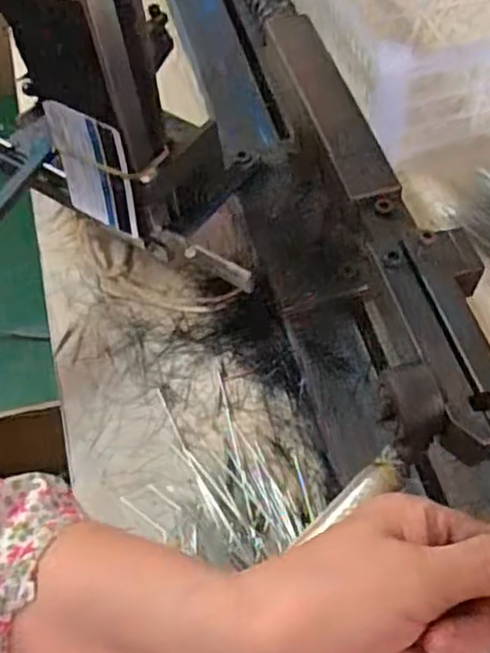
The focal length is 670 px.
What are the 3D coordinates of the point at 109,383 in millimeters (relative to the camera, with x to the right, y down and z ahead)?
(-92, 40, 486)

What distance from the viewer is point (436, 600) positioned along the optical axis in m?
0.230

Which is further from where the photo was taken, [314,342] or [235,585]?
[314,342]

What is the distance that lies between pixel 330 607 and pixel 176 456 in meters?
0.237

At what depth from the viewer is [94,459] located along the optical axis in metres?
0.457

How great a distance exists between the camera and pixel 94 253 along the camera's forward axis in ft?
1.778

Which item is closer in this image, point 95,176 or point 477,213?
point 95,176

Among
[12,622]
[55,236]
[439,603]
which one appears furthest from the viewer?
[55,236]

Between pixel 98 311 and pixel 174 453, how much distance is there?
13.2 cm

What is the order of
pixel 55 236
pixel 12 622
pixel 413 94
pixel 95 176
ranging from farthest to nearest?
pixel 55 236 > pixel 413 94 > pixel 95 176 > pixel 12 622

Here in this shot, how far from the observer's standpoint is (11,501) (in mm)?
286

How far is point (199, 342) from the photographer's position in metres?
0.496

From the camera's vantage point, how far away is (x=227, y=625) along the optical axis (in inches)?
9.15

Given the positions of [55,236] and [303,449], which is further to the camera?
[55,236]

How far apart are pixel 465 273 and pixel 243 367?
0.203 meters

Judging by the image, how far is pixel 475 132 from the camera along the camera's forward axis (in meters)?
0.554

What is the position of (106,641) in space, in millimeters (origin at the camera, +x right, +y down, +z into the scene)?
(-49, 113, 251)

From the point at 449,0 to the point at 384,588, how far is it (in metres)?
0.626

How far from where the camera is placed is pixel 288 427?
0.453 m

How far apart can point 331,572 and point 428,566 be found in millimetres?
36

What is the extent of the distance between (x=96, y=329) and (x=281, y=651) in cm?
32.1

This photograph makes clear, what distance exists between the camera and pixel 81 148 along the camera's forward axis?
0.409 metres

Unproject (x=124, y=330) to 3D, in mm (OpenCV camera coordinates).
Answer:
(-86, 2, 505)
